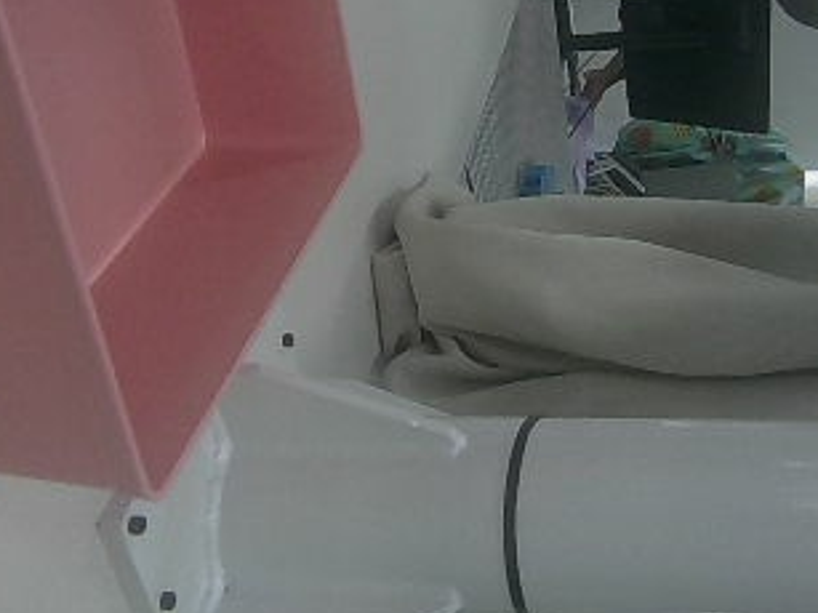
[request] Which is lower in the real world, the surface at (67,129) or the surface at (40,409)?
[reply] The surface at (67,129).
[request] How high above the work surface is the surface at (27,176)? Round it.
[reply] 9 cm.
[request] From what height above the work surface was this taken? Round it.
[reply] 33 cm.
